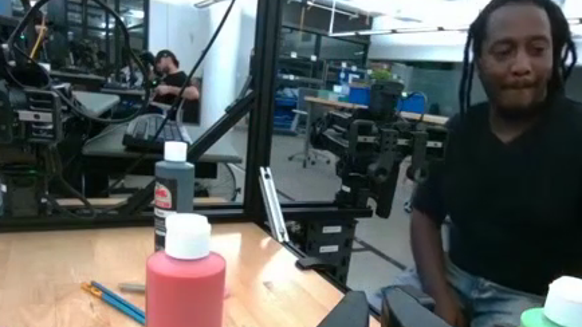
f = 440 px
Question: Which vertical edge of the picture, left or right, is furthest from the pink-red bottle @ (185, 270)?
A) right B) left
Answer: A

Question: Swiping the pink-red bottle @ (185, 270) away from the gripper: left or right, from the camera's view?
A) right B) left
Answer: B

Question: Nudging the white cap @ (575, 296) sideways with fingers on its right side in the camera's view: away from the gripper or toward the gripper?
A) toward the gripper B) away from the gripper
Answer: A

